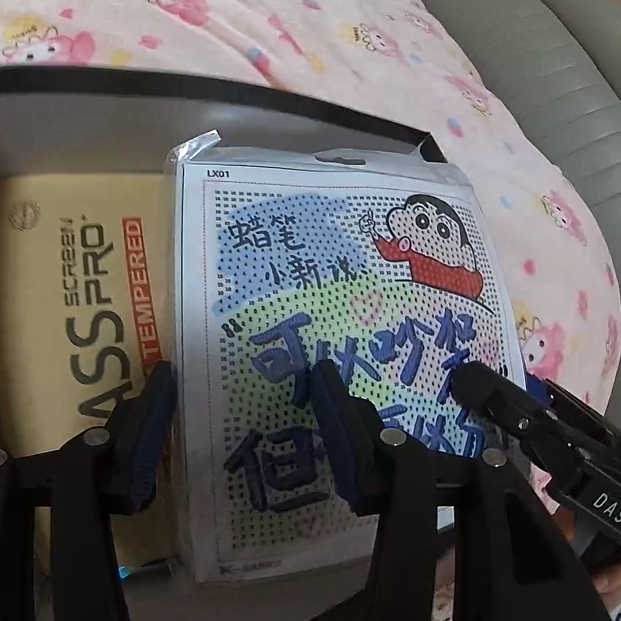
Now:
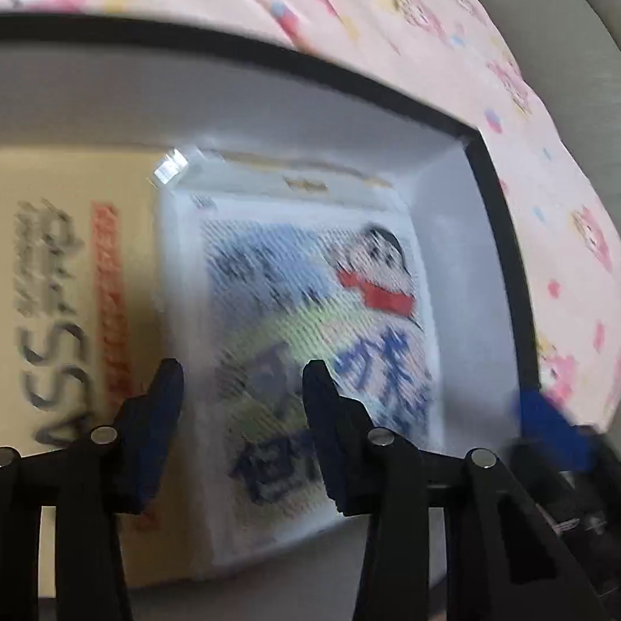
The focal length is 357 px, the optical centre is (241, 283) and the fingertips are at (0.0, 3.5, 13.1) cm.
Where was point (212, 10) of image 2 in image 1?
[198, 59]
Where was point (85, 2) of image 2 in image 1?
[91, 57]
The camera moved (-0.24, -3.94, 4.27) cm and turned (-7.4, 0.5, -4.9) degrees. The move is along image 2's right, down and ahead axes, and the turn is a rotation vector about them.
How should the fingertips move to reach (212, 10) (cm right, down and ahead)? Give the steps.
In image 1: (198, 59)
Lens distortion: too large to triangulate
Estimated depth ≈ 21.2 cm
Right of the camera ≈ -2.2 cm
Down from the camera ≈ -20.9 cm
From the fingertips = (right, down, depth) − fingertips = (-2.2, -20.9, 21.2) − (0.0, 3.5, 13.1) = (-2.2, -24.4, 8.1) cm
Would the fingertips close on that exact spot? no
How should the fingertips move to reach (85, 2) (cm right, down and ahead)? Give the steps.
In image 1: (91, 57)
Lens distortion: too large to triangulate
Estimated depth ≈ 16.7 cm
Right of the camera ≈ -10.6 cm
Down from the camera ≈ -19.0 cm
From the fingertips = (right, down, depth) − fingertips = (-10.6, -19.0, 16.7) − (0.0, 3.5, 13.1) = (-10.6, -22.5, 3.6) cm
Would the fingertips close on that exact spot? no
